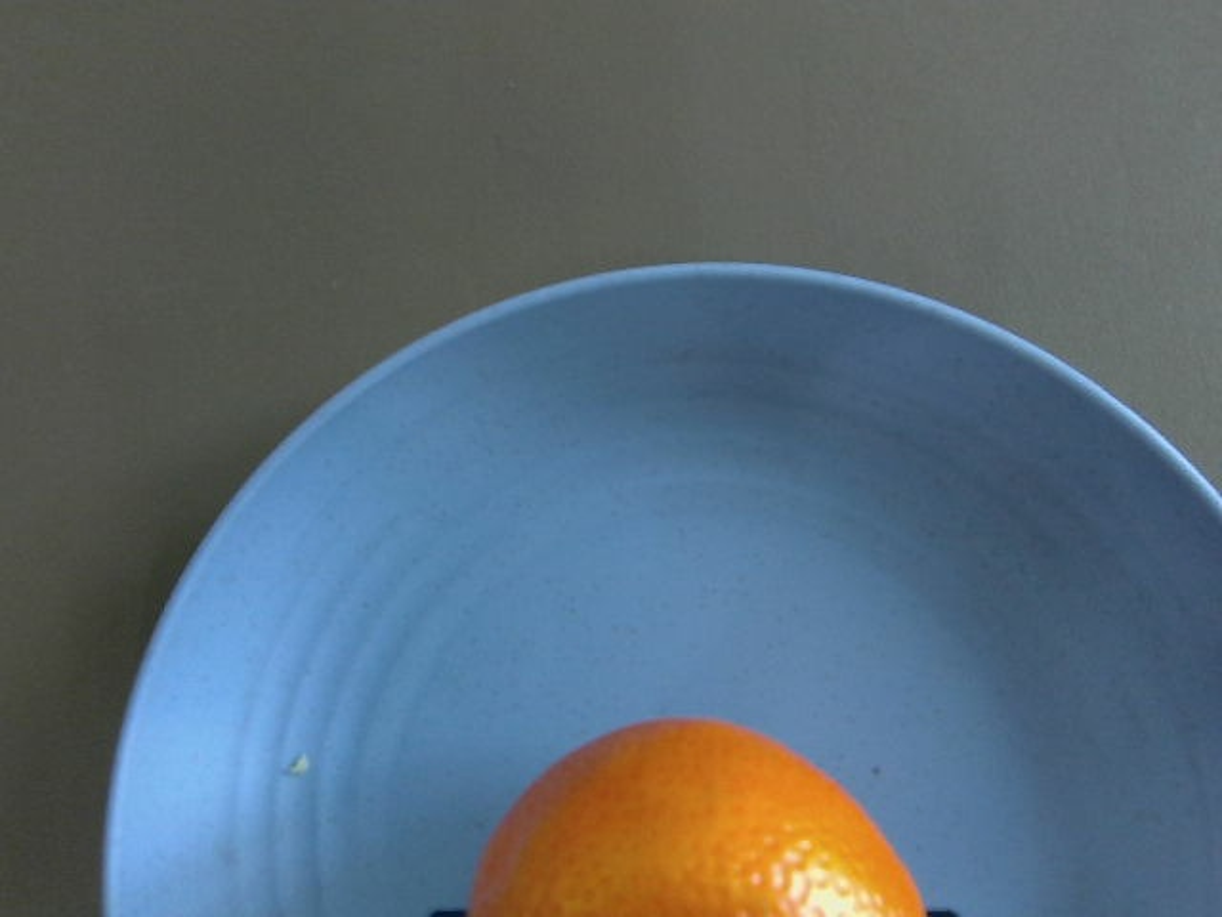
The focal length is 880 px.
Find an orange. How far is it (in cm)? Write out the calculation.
Location: (669, 816)
Edges: (506, 817), (867, 817)
Size in pixels = 867 - 506 = 361 px
True size ~ 5.3 cm
Distance from the camera = focal length * true size / size in pixels = 880 * 5.3 / 361 = 12.9 cm
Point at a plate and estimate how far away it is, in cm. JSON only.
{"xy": [808, 507], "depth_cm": 18.5}
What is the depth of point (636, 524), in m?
0.19
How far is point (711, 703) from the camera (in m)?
0.19
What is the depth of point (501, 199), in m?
0.20
